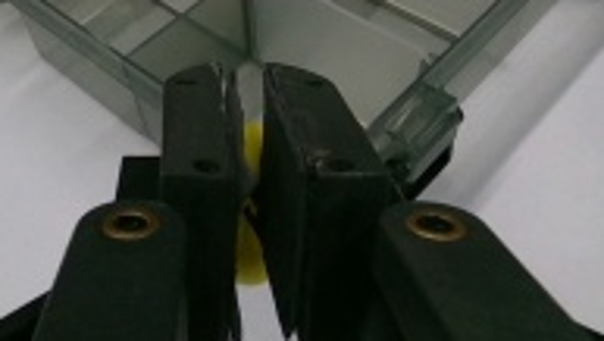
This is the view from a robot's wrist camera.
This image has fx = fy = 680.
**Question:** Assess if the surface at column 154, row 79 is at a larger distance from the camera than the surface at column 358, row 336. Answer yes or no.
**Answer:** yes

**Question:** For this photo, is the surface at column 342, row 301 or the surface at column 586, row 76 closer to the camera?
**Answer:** the surface at column 342, row 301

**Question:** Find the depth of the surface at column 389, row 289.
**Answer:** approximately 7.6 centimeters

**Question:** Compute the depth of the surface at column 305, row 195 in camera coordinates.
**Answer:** approximately 8.2 centimeters

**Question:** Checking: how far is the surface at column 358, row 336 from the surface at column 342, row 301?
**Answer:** approximately 0.6 centimeters

